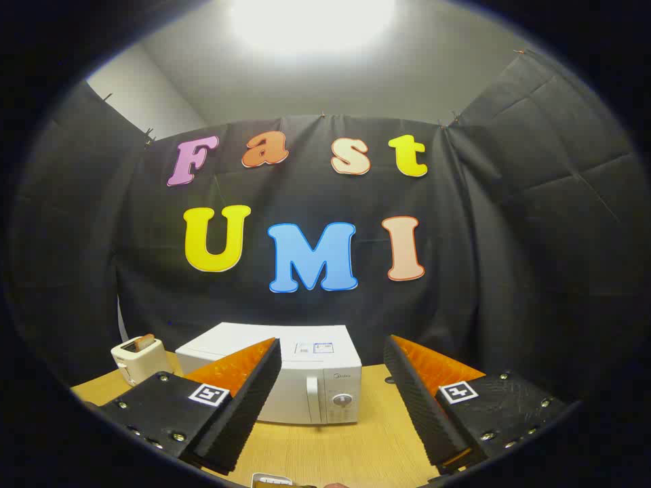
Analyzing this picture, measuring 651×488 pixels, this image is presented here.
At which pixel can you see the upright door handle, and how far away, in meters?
(312, 398), 0.306 meters

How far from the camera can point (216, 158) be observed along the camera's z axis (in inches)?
36.27

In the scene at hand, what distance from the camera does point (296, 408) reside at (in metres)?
0.316

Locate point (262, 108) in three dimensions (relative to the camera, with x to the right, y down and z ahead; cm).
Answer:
(-67.2, -161.3, 182.8)

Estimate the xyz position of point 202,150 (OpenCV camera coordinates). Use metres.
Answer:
(-0.642, -0.560, 0.930)

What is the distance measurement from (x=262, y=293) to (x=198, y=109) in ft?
8.505

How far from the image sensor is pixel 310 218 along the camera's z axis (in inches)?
34.25

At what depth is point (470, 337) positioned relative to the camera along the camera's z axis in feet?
2.080

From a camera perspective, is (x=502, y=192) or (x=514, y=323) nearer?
(x=514, y=323)

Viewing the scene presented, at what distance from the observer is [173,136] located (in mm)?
948

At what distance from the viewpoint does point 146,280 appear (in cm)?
76.1

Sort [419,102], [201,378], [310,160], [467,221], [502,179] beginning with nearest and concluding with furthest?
[201,378] < [502,179] < [467,221] < [310,160] < [419,102]

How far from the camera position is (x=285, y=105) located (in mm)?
1800

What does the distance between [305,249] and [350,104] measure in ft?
6.133

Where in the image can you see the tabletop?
(336, 451)

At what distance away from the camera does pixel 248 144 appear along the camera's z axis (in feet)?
3.090

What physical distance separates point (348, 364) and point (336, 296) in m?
0.478

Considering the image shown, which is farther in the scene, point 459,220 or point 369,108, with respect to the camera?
point 369,108

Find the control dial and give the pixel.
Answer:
(342, 399)

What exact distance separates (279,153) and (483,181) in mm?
887

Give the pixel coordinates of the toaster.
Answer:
[139,359]
